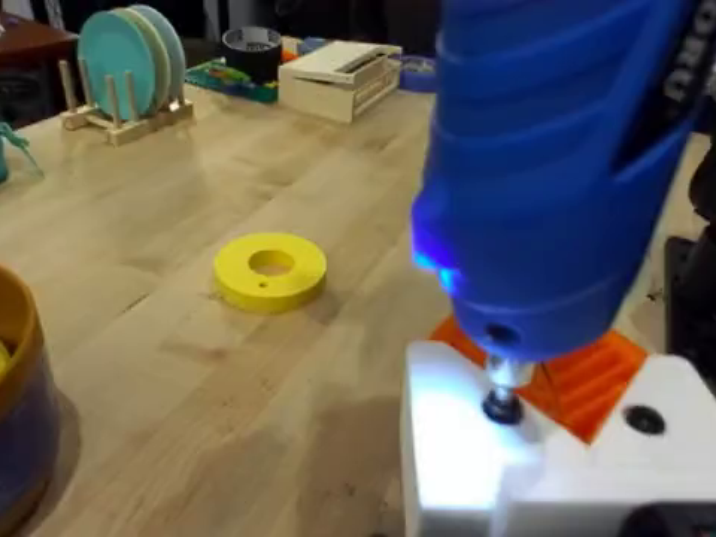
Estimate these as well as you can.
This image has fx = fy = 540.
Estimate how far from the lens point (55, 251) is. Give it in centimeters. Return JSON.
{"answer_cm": 45.9}
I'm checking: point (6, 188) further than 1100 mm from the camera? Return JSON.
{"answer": false}
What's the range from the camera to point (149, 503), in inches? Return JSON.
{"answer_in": 11.4}
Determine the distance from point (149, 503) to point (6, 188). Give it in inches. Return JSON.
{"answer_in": 15.1}
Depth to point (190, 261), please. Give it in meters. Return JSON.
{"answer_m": 0.461}
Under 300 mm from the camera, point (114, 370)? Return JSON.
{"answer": false}
